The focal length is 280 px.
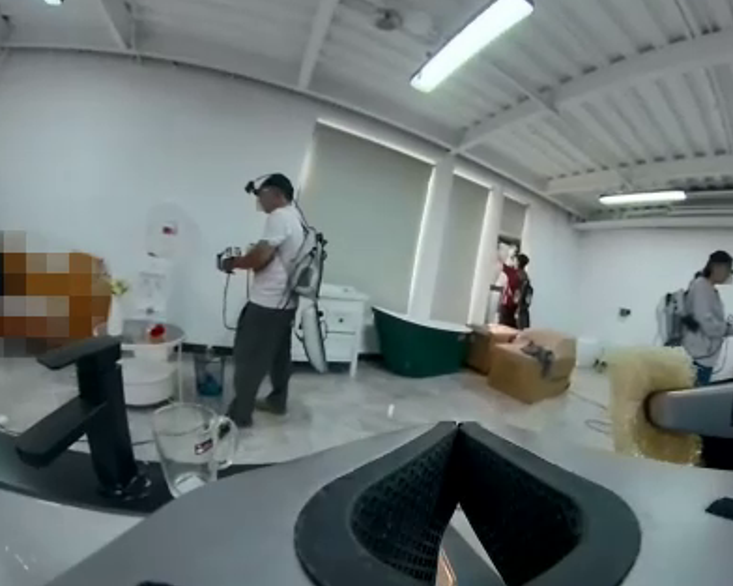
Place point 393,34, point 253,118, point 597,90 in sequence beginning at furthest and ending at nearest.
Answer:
point 253,118 > point 393,34 > point 597,90

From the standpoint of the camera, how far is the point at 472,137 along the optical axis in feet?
9.303

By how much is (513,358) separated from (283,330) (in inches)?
83.60

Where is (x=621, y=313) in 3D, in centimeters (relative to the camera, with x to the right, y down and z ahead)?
(411.9, 38.4, 341.0)

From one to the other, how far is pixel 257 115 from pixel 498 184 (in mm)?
3228

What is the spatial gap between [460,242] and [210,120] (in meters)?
3.223

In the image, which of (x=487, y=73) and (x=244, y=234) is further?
(x=244, y=234)

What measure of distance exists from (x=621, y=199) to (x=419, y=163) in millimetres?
2812

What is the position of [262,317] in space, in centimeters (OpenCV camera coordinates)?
(-57.1, 13.2, 159.4)

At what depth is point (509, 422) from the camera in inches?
76.78

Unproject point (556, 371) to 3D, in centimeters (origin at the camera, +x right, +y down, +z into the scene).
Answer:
(186.4, 83.2, 236.7)

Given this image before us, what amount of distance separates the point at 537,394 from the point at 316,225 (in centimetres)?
286.2

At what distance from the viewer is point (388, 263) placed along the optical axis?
11.177 feet

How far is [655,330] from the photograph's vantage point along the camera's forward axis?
2.836m

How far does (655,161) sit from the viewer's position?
6.477 feet

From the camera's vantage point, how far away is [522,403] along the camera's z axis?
229.8 centimetres

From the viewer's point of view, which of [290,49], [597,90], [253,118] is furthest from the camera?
[253,118]

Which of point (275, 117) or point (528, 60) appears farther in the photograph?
point (275, 117)

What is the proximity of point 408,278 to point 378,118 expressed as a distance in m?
1.897

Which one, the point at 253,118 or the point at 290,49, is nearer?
the point at 290,49

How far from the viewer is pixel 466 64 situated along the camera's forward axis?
1.886 meters

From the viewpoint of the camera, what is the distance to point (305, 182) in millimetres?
2975

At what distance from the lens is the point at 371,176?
3.198 meters
